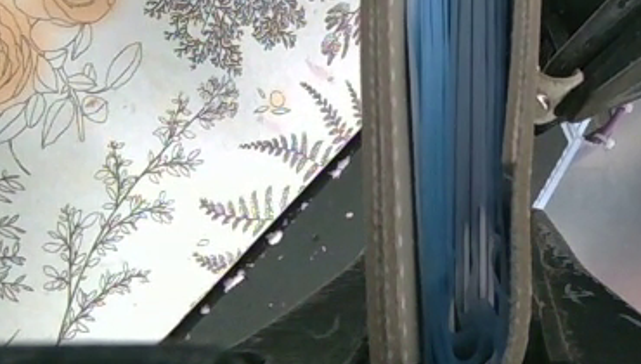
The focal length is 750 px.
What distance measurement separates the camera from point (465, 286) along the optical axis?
0.08 meters

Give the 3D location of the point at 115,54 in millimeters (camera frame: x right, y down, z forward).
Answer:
(-68, -44, 274)

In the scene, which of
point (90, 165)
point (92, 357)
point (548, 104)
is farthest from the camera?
point (90, 165)

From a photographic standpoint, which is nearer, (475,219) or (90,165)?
(475,219)

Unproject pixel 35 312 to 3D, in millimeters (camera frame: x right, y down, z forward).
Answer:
(-84, 39, 253)

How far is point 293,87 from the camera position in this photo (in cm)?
32.9

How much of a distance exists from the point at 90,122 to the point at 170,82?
3.4 cm

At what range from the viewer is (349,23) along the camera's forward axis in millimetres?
354

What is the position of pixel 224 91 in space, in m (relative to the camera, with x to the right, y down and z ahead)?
(-0.036, -0.036, 0.305)

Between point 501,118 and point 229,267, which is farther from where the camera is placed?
point 229,267

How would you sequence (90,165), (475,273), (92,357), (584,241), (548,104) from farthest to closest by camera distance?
(584,241) → (90,165) → (548,104) → (475,273) → (92,357)

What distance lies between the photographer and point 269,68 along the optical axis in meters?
0.32

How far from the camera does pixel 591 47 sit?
140 millimetres

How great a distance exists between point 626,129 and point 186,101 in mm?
401

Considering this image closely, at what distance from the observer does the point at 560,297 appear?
91mm

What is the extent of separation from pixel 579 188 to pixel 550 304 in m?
0.44

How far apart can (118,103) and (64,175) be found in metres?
0.03

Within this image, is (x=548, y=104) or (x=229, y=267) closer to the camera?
(x=548, y=104)

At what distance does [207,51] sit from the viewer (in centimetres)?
29.9

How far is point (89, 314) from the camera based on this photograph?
265 millimetres

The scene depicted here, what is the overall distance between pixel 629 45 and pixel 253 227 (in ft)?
0.65

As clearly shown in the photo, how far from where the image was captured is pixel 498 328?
0.256 ft
